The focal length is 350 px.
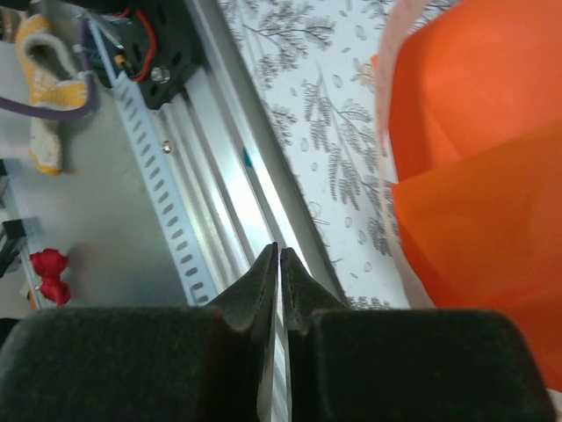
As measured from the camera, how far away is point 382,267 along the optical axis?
17.1 cm

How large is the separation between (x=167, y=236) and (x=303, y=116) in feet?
0.547

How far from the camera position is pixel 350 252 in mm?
181

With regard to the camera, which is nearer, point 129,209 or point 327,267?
point 327,267

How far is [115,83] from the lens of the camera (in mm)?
307

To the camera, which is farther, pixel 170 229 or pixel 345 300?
pixel 170 229

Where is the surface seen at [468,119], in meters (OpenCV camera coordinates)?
(0.059, -0.029, 0.110)

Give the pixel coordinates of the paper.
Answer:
(474, 158)

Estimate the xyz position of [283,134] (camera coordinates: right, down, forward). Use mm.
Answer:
(0, -43, 197)

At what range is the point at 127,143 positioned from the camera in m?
0.308

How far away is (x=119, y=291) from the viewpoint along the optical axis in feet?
1.199

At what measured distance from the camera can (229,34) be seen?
0.213 meters

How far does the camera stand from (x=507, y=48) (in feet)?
0.349

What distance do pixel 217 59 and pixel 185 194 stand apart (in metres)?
0.101

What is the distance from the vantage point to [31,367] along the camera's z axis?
3.1 centimetres

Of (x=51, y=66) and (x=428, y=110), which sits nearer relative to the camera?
(x=428, y=110)

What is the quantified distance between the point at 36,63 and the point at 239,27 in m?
0.270

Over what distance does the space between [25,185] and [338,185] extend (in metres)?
0.542
